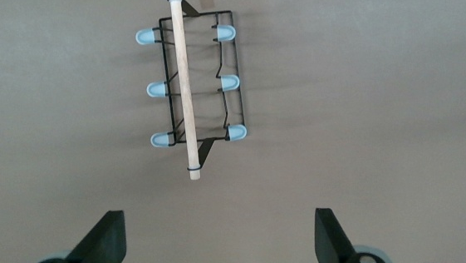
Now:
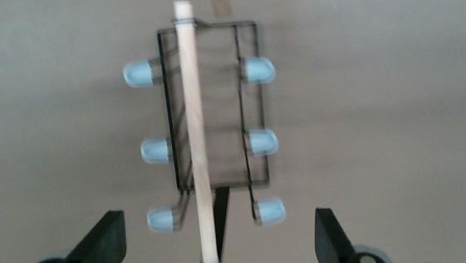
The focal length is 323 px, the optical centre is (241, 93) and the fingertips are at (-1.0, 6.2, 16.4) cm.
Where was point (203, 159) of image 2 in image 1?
[187, 89]
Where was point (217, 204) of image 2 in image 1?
[202, 147]
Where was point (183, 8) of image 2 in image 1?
out of view
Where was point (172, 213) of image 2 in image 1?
[168, 137]
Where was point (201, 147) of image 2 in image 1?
[186, 81]
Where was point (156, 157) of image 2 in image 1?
[157, 94]
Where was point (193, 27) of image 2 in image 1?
[180, 3]
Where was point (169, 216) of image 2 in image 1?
[165, 138]
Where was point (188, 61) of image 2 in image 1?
[177, 21]
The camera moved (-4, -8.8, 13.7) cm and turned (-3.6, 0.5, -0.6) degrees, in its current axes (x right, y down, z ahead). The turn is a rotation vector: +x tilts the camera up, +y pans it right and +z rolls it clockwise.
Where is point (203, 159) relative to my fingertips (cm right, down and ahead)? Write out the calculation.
Match in image 1: (187, 89)
Lens distortion: small
Without the rotation = (187, 89) rotated by (3.6, -0.5, 0.6) degrees = (184, 68)
Parallax in y = 68 - 159 = -91 px
Pixels from centre = 68 - 93 = -25 px
Depth = (focal length * move down - pixels from centre * move ahead) / parallax = (323 * (-8.8) - (-25) * 13.7) / (-91) = (-2842.4 - (-342.5)) / (-91) = -2499.9 / (-91) = 27.5 cm
Right of the camera = (x - centre x) * depth / focal length = (203 - 241) * 27.5 / 323 = -3.2 cm
Down from the camera = (y - centre y) * depth / focal length = (159 - 93) * 27.5 / 323 = 5.6 cm
Offset = (right, down, depth) - fingertips = (-3.2, 5.6, 27.5) - (-1.0, 6.2, 16.4) = (-2.2, -0.6, 11.1) cm
Between the fingers? no
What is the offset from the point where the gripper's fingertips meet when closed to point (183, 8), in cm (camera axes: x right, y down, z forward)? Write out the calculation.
Match in image 1: out of view, so can't triangulate
Estimated depth: about 24.5 cm
Right of the camera = (x - centre x) * depth / focal length = (183 - 241) * 24.5 / 323 = -4.4 cm
Down from the camera = (y - centre y) * depth / focal length = (8 - 93) * 24.5 / 323 = -6.4 cm
Offset = (right, down, depth) - fingertips = (-4.4, -6.4, 24.5) - (-1.0, 6.2, 16.4) = (-3.4, -12.6, 8.1) cm
Between the fingers? no
